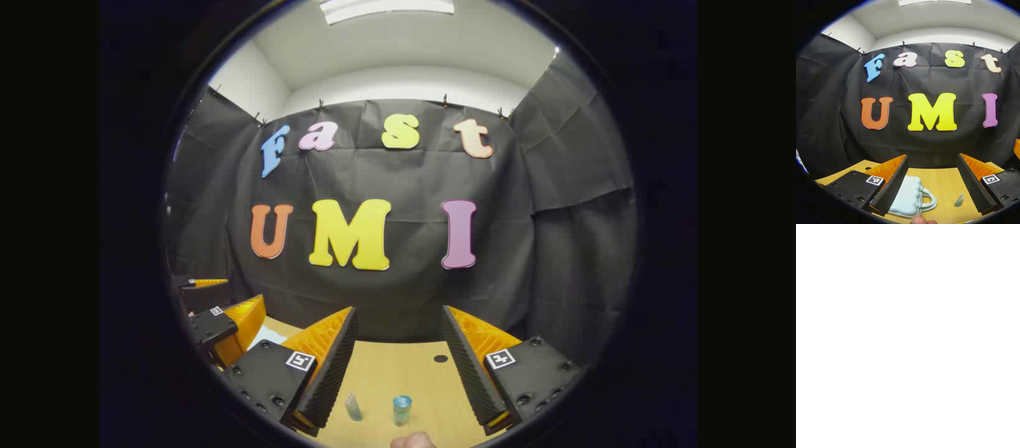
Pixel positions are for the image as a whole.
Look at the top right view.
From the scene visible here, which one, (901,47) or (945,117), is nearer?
(945,117)

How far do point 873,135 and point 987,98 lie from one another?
2.965 ft

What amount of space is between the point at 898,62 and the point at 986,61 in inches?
29.90

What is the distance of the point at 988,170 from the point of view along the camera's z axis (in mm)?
58

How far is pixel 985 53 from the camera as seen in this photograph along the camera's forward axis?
536 millimetres

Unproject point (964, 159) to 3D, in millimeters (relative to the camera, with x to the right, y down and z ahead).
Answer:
(71, 73, 102)

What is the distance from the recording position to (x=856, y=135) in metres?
0.756

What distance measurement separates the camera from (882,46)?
2.762 ft

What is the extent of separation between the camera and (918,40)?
2.395 ft

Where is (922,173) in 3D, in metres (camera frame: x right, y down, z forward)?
(0.070, 0.490, 0.571)

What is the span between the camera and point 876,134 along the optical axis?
0.716 metres

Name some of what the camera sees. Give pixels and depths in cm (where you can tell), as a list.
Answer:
- wooden worktop [944, 183]: 41.3 cm
- small tube [959, 200]

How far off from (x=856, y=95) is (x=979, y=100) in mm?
1006

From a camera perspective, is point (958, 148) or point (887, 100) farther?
point (887, 100)

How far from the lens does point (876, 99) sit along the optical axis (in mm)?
760

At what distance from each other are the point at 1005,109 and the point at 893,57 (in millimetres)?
1069

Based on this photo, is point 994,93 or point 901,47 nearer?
point 994,93

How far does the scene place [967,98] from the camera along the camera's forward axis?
576mm
